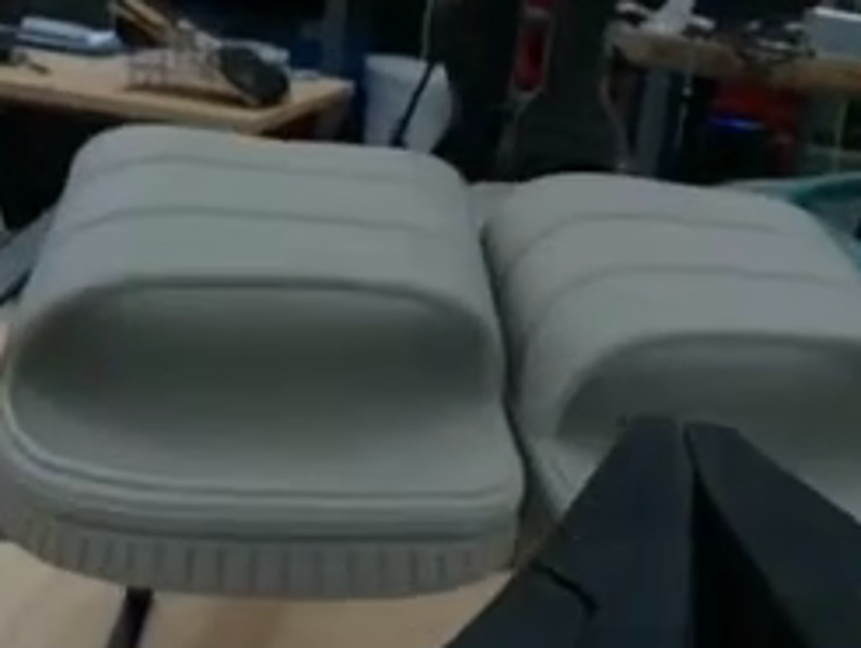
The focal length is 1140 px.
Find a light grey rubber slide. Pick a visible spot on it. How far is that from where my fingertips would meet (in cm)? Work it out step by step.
Where the fingertips would meet: at (683, 481), depth ≈ 11.0 cm
Light grey rubber slide: at (246, 443), depth ≈ 20.8 cm
Forward = object depth - fingertip depth = 20.8 - 11.0 = 9.8 cm
Right of the fingertips ≈ -7.1 cm
Down from the fingertips ≈ 1.0 cm
Straight-line distance = √(forward² + right² + down²) = √(9.8² + (-7.1)² + 1.0²) = 12.1 cm
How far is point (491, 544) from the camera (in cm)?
20.7
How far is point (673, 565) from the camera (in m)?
0.074
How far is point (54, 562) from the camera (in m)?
0.198
